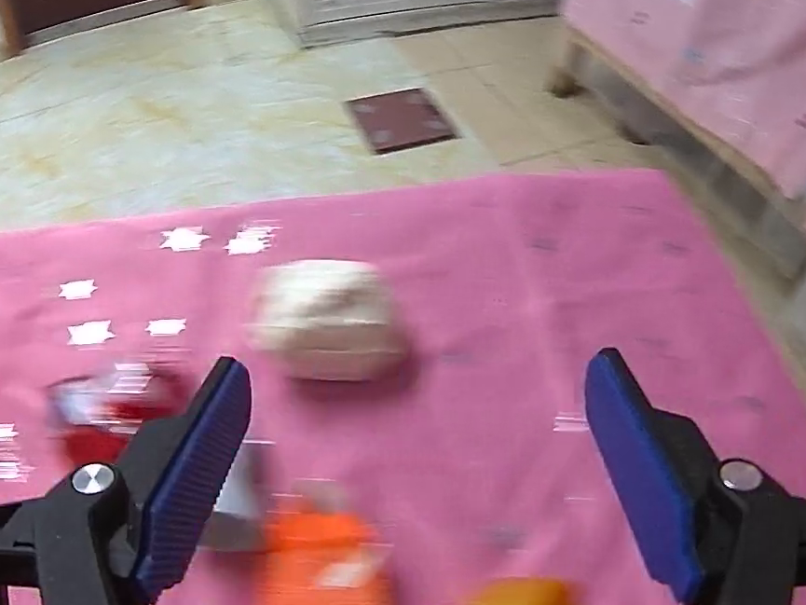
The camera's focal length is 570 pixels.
* **closest between the red wrapper and the pink-clothed table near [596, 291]:** the red wrapper
* **the crumpled white paper ball breadth:** 6.0 centimeters
* **depth of the crumpled white paper ball:** 20.8 centimeters
